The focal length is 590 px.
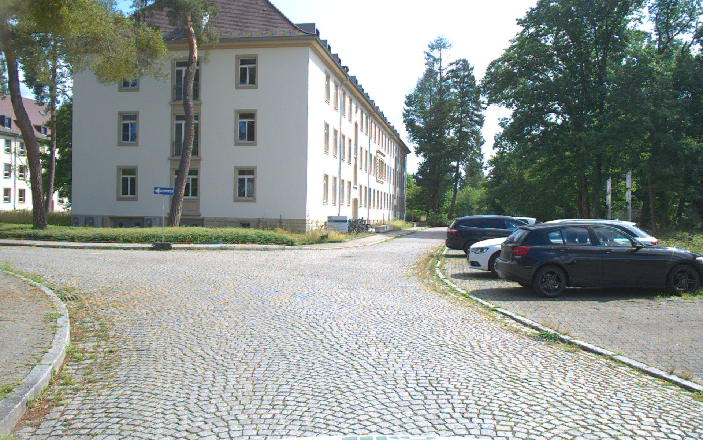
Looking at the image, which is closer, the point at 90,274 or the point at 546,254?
the point at 546,254

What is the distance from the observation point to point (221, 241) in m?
27.4

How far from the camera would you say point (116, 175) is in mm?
40294

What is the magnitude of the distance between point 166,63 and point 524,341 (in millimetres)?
7894

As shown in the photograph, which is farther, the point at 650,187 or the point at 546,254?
the point at 650,187

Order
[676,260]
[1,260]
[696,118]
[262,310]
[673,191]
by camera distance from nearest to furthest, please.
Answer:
[262,310], [676,260], [1,260], [673,191], [696,118]

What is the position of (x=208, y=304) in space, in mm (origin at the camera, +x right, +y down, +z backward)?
(-2507, 1401, -9930)

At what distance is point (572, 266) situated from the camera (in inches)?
470

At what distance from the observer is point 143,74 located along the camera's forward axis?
12022mm

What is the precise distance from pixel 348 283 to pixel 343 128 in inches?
1471

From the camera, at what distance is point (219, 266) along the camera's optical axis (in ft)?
53.8

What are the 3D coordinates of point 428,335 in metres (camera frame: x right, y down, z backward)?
(0.91, 1.44, -7.54)

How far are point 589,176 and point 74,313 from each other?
203ft

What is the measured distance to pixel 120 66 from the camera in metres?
11.2

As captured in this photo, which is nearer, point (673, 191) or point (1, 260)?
point (1, 260)

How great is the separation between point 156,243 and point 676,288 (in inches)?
828

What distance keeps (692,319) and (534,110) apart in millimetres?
48195

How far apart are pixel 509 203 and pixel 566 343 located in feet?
163

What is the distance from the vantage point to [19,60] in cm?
947

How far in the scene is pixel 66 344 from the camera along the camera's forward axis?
667cm

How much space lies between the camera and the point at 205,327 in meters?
8.00

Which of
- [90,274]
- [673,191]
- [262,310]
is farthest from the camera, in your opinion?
[673,191]

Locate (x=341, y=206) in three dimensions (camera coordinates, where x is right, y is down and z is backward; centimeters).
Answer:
(-131, -77, -4861)
